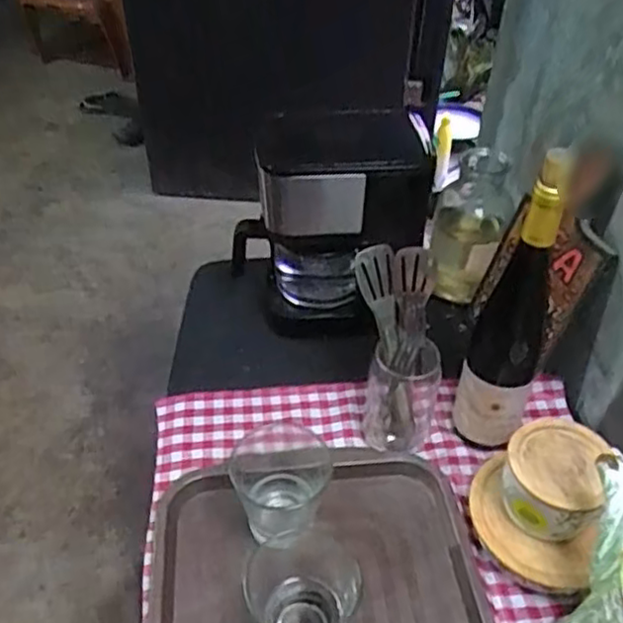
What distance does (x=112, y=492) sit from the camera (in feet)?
4.856

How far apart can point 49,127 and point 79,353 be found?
3.636 ft

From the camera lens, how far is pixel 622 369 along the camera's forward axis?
2.422 ft

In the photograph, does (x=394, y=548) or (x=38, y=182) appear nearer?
(x=394, y=548)

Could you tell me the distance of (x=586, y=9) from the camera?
81.6 centimetres

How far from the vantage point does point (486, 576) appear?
66.1 centimetres

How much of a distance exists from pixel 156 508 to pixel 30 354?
1171 mm

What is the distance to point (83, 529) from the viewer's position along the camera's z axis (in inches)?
56.09

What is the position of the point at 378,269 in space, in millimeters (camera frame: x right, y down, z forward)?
(68, -43, 701)

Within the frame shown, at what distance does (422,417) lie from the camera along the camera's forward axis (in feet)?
2.590

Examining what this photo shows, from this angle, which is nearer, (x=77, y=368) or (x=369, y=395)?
(x=369, y=395)

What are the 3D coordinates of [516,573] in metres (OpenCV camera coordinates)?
(0.191, 0.244, 0.636)

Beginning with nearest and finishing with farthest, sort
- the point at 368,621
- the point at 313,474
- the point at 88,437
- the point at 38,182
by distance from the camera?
the point at 368,621
the point at 313,474
the point at 88,437
the point at 38,182

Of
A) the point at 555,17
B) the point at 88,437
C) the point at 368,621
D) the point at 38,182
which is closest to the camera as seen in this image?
the point at 368,621

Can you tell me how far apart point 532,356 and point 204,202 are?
164.9 centimetres

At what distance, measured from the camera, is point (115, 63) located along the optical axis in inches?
96.59

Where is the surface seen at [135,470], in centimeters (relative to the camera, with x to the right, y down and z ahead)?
(-38.7, 35.0, 151.2)

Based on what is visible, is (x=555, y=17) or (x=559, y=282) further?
(x=555, y=17)

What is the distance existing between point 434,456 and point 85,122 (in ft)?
7.167

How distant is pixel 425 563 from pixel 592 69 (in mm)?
583

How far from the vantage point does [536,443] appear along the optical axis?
0.653 m

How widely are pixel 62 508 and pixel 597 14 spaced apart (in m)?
1.320

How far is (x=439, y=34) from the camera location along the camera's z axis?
2321 mm
